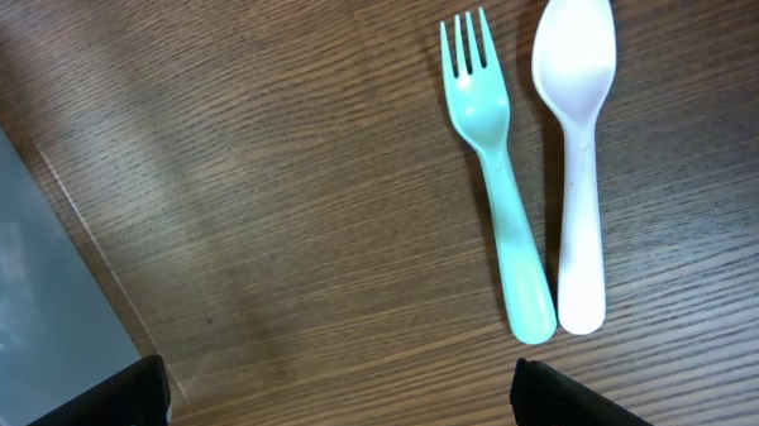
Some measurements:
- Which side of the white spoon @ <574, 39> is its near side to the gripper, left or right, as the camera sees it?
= left
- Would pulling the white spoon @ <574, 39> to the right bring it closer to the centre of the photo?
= no
